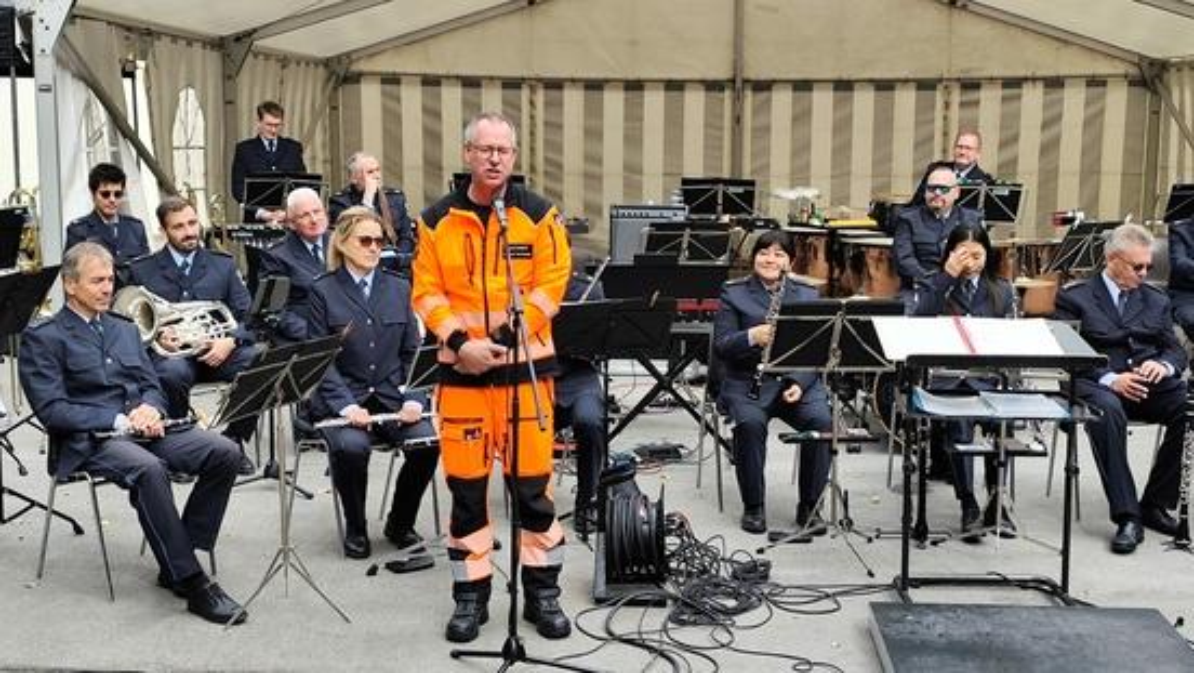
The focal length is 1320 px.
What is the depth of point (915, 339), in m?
4.891
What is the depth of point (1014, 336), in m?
4.902
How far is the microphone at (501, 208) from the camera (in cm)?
400.8
